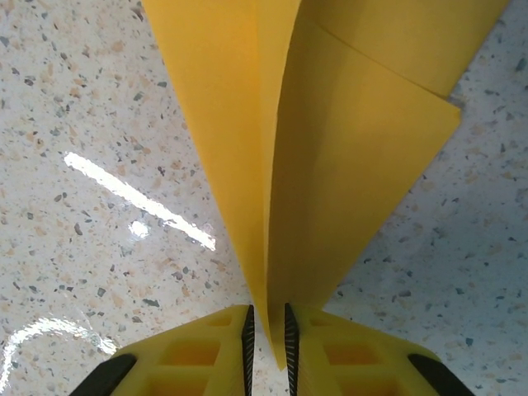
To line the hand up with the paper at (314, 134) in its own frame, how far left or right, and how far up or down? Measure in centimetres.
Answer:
right: 1 and up: 5
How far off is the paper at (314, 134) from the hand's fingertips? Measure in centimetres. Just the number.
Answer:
5
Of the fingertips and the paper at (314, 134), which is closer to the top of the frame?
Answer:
the paper at (314, 134)
